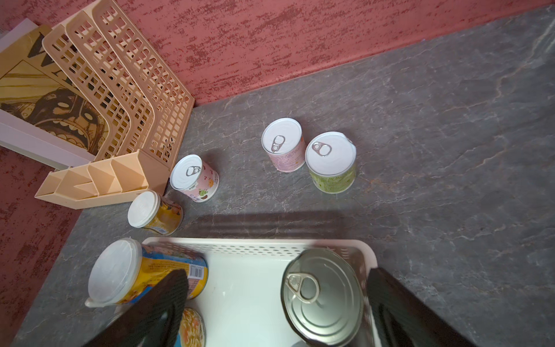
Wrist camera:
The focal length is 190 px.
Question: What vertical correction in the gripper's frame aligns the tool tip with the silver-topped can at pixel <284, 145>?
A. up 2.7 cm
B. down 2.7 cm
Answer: B. down 2.7 cm

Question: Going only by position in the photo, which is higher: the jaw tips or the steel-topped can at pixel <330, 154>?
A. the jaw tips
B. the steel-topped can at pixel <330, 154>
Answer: B. the steel-topped can at pixel <330, 154>

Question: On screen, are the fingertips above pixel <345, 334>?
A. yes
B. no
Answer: A. yes

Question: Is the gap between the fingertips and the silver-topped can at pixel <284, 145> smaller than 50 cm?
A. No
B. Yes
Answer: B. Yes

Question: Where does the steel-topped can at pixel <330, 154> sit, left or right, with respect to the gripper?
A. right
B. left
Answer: A. right

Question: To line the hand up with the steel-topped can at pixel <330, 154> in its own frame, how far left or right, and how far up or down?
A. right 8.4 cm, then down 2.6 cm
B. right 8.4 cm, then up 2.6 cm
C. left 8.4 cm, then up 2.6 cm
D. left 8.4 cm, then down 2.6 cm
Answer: A. right 8.4 cm, then down 2.6 cm

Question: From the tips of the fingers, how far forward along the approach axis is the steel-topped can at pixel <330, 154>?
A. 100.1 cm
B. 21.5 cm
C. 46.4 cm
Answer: B. 21.5 cm

